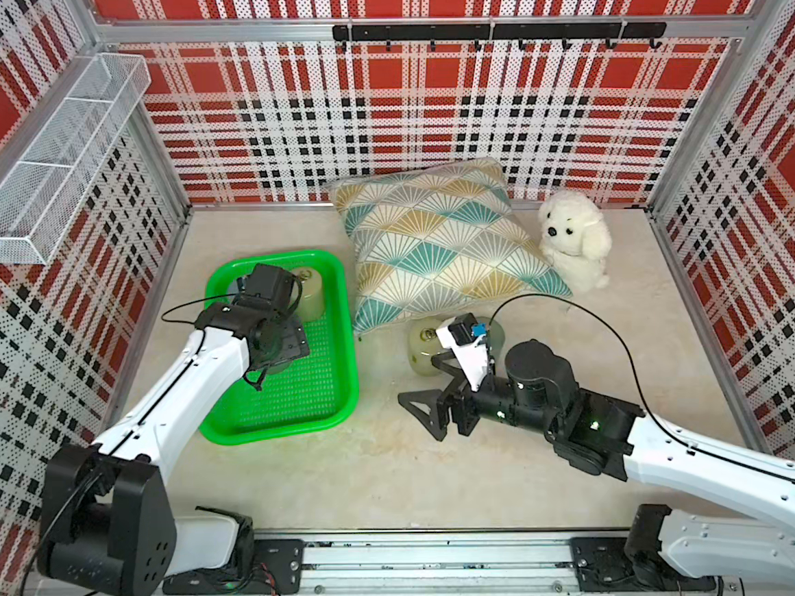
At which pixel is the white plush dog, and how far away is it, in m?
(575, 234), 0.937 m
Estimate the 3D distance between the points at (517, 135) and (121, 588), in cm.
104.5
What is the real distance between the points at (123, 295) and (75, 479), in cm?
70.2
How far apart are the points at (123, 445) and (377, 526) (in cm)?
48.9
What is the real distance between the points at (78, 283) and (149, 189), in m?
0.337
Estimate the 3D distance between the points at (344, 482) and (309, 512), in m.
0.070
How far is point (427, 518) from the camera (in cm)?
79.4
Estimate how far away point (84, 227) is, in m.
0.910
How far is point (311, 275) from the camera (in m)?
0.988
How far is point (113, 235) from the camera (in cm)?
100.3
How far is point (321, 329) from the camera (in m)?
1.024
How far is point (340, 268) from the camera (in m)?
1.008
